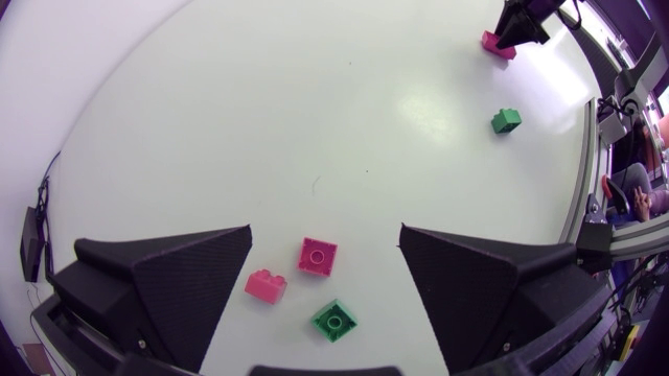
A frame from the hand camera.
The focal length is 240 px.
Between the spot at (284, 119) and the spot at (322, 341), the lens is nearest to the spot at (322, 341).
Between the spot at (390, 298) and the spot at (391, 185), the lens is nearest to the spot at (390, 298).
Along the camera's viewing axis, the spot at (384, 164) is 25.2 centimeters out.
